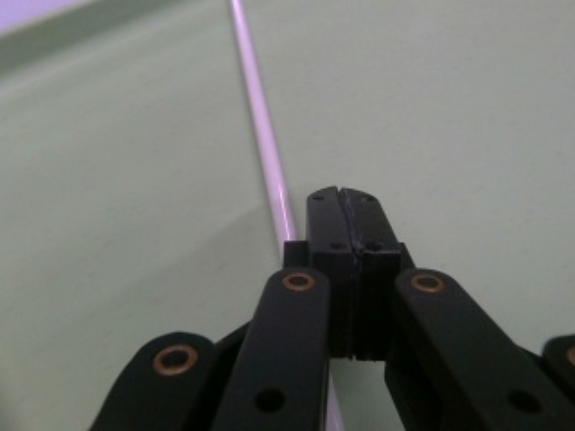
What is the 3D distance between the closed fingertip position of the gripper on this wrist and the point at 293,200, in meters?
0.015

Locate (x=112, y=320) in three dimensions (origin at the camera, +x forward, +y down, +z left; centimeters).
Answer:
(10.1, 2.7, 4.5)

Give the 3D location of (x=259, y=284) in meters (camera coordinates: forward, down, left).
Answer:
(0.108, 0.019, 0.008)

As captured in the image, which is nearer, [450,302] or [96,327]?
[450,302]

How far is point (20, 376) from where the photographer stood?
0.313 ft

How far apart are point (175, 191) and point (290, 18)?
7.9 cm

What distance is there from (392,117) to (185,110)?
0.224ft

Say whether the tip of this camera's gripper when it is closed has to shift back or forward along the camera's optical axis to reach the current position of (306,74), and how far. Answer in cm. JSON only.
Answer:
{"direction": "forward", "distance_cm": 2.3}

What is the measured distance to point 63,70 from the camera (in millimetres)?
127

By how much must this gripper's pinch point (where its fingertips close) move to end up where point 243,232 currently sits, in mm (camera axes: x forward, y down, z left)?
(1, 3, 26)

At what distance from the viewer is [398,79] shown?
0.450ft

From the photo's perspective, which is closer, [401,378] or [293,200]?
[401,378]

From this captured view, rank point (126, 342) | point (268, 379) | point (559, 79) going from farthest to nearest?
point (559, 79) > point (126, 342) > point (268, 379)

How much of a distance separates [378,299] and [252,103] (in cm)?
7.9

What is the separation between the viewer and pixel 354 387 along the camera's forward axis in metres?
0.100

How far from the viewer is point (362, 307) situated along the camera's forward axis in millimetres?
79

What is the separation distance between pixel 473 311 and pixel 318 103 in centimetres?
8.8

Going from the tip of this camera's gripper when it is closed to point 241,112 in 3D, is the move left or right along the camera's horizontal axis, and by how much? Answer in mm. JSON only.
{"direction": "left", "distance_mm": 28}

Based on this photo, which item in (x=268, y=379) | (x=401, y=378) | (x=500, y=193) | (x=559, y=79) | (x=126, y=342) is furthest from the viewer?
(x=559, y=79)

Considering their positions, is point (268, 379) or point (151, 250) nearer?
point (268, 379)

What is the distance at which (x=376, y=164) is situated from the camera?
0.406ft

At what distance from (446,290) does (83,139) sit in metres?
0.109

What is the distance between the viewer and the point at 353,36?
0.143 metres

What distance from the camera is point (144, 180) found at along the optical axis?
0.379 feet

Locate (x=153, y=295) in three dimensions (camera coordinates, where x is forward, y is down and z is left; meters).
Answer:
(0.104, 0.021, 0.035)

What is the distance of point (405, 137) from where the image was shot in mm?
129

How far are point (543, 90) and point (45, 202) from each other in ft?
0.563
